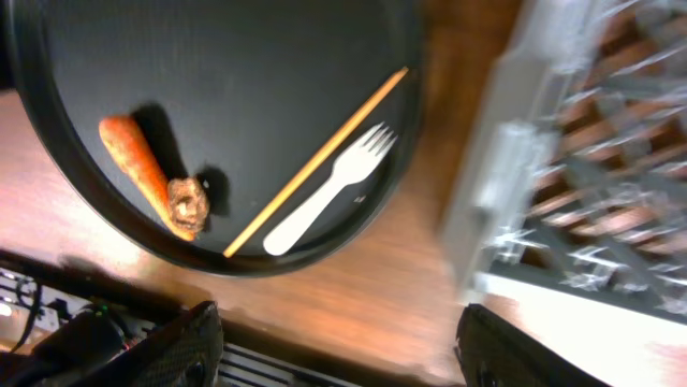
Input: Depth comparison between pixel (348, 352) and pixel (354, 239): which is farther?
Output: pixel (348, 352)
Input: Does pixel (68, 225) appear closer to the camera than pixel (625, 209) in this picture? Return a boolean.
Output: false
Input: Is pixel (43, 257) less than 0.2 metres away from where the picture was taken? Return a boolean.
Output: false
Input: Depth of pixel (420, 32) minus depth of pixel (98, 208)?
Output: about -0.104 metres
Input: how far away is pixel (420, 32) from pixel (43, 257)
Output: about 0.492 metres
